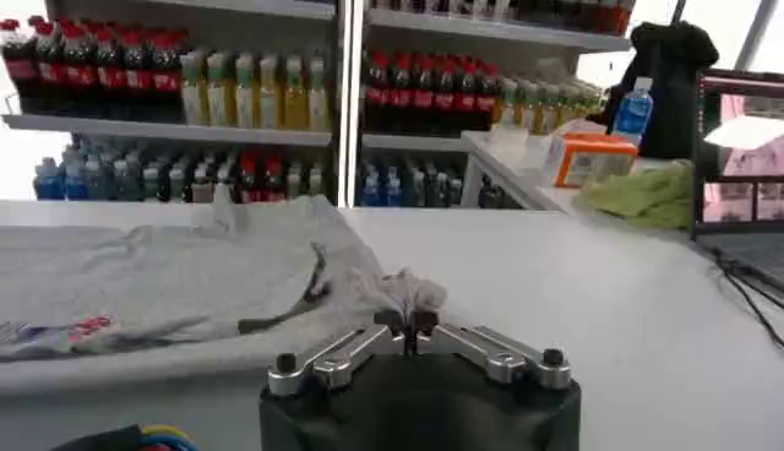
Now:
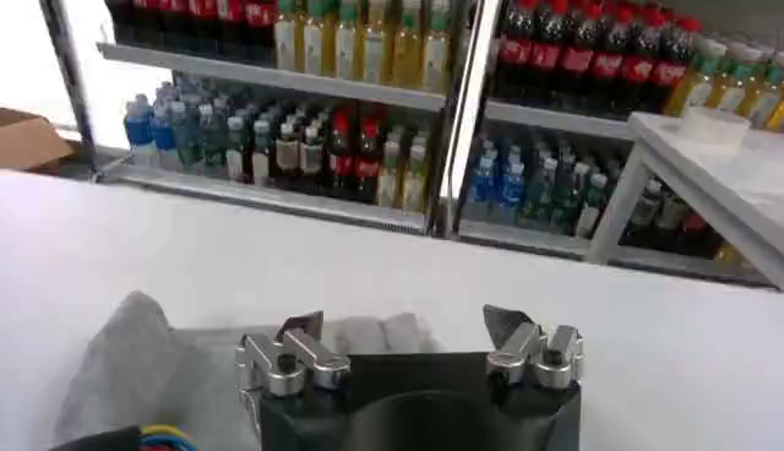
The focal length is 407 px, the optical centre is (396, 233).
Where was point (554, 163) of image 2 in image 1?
[421, 175]
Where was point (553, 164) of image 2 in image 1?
[420, 176]
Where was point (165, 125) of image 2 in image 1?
[80, 183]
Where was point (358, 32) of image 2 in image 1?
[254, 91]
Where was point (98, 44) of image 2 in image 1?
[4, 117]
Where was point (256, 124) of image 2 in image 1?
[171, 172]
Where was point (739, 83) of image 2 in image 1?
[530, 106]
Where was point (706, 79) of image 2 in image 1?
[510, 105]
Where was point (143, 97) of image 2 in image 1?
[51, 160]
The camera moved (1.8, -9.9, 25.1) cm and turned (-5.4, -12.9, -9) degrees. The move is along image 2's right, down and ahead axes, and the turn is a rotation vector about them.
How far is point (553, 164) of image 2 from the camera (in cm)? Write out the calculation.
In image 1: (420, 176)
Lens distortion: small
Corrected for the turn = (420, 176) rotated by (5.4, 12.9, 9) degrees = (528, 145)
Parallax in x = 528 − 553 = -25 px
Pixels from centre = 528 − 396 = 132 px
Depth = (focal length × move right − pixels from centre × move ahead) / parallax = (407 × 1.8 − 132 × 25.1) / (-25) = (732.6 − 3313.2) / (-25) = -2580.6 / (-25) = 103.2 cm
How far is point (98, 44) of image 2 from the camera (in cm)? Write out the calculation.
In image 1: (4, 117)
Lens distortion: small
Corrected for the turn = (4, 117) rotated by (5.4, 12.9, 9) degrees = (163, 50)
Parallax in x = 163 − 98 = 65 px
Pixels from centre = 163 − 396 = -233 px
Depth = (focal length × move right − pixels from centre × move ahead) / parallax = (407 × 1.8 − (-233) × 25.1) / 65 = (732.6 − (-5848.3)) / 65 = 6580.9 / 65 = 101.2 cm
